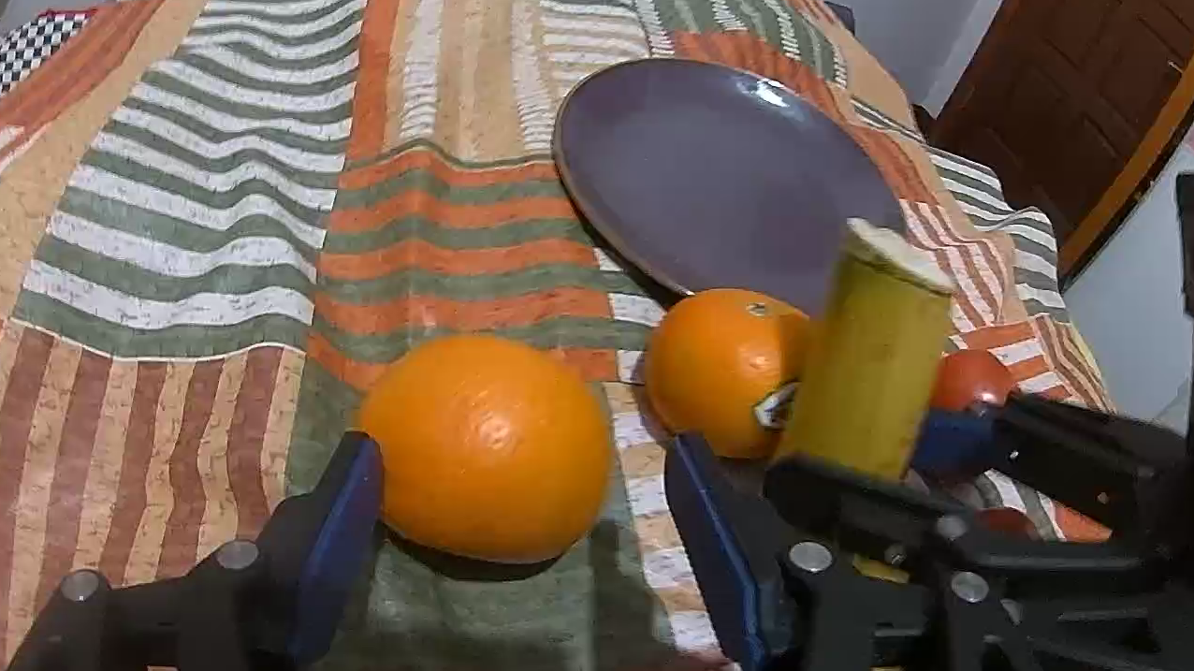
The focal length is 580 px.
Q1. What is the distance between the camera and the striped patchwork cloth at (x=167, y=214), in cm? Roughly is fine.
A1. 20 cm

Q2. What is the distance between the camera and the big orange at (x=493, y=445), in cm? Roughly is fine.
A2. 12 cm

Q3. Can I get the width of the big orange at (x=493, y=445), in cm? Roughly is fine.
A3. 6 cm

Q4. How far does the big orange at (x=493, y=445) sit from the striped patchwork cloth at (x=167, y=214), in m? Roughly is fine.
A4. 0.17 m

